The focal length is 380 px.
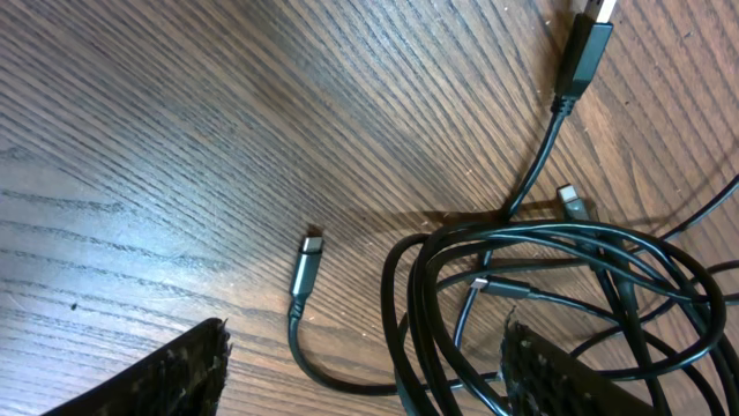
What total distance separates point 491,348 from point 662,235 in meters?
0.12

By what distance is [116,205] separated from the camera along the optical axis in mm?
139

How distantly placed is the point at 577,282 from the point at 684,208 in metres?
0.07

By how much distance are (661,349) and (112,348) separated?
1.155ft

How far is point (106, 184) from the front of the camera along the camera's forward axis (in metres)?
0.14

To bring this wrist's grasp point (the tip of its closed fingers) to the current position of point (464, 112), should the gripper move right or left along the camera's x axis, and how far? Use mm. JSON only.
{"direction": "right", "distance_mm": 39}

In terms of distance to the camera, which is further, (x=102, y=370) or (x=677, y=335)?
(x=677, y=335)

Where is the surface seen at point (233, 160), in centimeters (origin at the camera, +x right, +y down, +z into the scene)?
(-5.2, -1.8, 14.1)

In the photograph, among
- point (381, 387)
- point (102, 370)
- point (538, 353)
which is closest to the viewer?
point (538, 353)

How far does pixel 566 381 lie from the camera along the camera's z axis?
6.7cm

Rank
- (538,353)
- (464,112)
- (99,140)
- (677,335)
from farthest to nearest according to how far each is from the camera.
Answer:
(677,335)
(464,112)
(99,140)
(538,353)

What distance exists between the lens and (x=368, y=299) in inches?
7.52

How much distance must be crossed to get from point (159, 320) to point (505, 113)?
6.98 inches

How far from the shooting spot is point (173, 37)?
118mm

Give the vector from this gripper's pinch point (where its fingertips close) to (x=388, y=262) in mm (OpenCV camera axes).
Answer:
(9, -9, 76)

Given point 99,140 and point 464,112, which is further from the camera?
point 464,112

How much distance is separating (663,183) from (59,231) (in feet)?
0.92

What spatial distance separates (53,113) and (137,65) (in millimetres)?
32

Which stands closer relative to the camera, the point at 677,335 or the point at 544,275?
the point at 544,275

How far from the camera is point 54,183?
0.13m

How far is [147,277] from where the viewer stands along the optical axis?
15.6 cm

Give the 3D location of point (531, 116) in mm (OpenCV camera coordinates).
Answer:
(69, -40, 161)

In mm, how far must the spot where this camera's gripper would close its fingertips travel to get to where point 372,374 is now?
141

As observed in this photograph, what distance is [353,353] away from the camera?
8.18 inches

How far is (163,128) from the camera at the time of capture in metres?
0.13

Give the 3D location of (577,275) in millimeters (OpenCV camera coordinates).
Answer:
(123, 39, 220)

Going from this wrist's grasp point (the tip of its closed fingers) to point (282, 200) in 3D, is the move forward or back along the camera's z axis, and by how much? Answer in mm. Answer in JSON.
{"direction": "forward", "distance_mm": 59}
